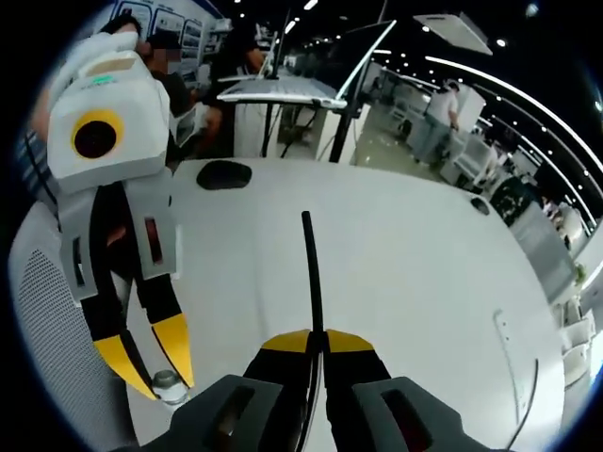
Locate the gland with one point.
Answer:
[167,385]

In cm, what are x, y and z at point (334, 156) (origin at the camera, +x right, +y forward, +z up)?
(7.6, 59.3, 24.4)

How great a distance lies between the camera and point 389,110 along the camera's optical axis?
12.143 feet

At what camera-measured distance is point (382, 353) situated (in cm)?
18.6

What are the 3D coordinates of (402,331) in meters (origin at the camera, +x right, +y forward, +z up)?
(0.114, 0.208, -0.122)

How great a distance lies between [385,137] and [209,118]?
325.5 cm

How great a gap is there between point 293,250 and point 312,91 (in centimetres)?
35.0

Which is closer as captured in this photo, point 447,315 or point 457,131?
point 447,315

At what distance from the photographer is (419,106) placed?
11.080 feet

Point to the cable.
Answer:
(310, 265)

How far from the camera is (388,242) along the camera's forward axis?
310 mm

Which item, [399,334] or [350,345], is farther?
[399,334]

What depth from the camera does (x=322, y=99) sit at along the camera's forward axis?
0.326 m

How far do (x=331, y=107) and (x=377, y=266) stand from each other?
0.319 meters

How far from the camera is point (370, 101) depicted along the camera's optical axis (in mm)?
3990

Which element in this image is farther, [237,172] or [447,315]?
[237,172]

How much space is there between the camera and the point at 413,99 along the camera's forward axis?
3.416 metres

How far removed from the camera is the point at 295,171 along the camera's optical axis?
39.1cm

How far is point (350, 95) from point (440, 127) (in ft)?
9.615
